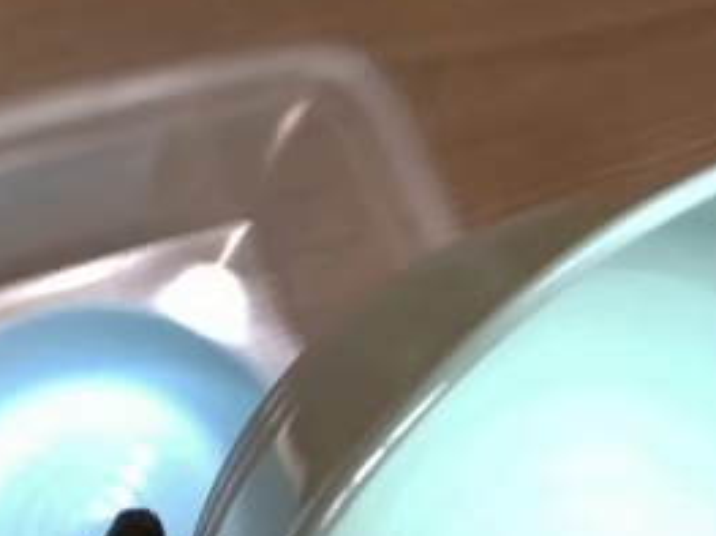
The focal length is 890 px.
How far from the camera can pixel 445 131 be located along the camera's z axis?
0.346 m

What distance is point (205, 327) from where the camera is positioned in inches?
11.49

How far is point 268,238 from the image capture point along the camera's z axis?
1.013ft

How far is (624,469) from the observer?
11.2 cm

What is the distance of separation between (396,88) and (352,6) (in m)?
0.038

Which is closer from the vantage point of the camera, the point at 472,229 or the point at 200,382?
the point at 200,382

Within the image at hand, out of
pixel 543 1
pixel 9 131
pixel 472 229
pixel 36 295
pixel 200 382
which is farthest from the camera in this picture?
pixel 543 1

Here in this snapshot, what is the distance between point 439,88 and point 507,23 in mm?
46

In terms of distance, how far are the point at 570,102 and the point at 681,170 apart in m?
0.051

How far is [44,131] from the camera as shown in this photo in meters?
0.197

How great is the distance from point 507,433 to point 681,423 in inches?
0.87

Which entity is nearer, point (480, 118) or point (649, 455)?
point (649, 455)

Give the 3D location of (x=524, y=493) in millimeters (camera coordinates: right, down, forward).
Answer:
(18, 26, 108)

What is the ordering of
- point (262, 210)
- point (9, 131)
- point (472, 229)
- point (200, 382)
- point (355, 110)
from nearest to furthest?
point (9, 131) < point (355, 110) < point (200, 382) < point (262, 210) < point (472, 229)

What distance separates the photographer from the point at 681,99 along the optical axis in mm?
387

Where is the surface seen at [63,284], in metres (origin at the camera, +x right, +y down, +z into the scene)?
(-0.096, 0.005, 0.279)

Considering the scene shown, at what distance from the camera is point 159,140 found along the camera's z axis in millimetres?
224

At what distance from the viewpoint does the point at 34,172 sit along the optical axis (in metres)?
0.212

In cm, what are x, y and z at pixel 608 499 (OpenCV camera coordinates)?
(2.8, 2.7, 11.1)

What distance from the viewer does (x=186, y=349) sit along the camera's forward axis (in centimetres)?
23.6

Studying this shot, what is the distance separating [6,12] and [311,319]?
0.513 feet

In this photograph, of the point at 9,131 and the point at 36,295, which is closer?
the point at 9,131

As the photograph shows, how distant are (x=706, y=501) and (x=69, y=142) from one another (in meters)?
0.155
